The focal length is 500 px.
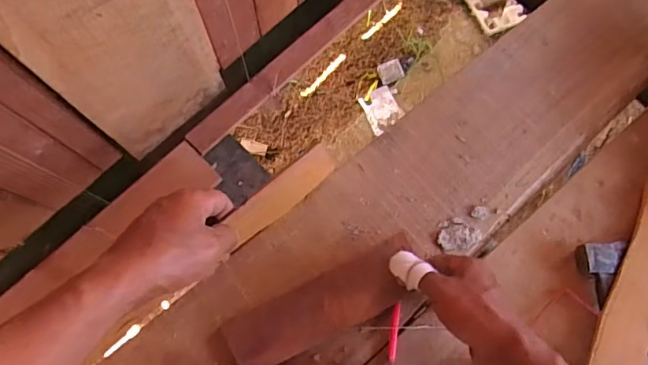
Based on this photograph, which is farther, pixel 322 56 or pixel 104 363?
pixel 322 56

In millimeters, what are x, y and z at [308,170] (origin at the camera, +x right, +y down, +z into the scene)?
(-15, -11, 475)

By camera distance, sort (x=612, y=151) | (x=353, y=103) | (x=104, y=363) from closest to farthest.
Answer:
(x=104, y=363)
(x=612, y=151)
(x=353, y=103)

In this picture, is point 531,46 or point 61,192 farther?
point 531,46

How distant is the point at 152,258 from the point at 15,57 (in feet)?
0.570

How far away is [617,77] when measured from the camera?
63.2 centimetres

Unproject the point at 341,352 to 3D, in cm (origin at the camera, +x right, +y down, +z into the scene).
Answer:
(1.9, 18.5, 54.2)

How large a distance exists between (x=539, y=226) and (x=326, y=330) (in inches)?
10.80

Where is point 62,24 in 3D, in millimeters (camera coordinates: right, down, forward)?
(-189, -114, 360)

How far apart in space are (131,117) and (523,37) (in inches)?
19.21

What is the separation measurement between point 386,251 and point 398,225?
48mm

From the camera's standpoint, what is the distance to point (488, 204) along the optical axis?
0.585m

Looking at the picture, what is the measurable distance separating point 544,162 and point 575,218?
7.4 cm

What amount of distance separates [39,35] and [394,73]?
131.2cm

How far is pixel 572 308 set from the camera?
0.545m

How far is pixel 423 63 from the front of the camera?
1541mm

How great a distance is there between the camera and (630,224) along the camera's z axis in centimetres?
57.5

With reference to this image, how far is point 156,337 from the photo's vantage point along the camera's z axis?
53.8 cm

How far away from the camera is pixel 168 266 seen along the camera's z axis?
371mm

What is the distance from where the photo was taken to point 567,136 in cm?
60.4

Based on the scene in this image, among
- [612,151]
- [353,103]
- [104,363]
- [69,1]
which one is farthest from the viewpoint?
[353,103]

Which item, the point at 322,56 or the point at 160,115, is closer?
the point at 160,115

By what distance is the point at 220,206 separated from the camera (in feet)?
1.453
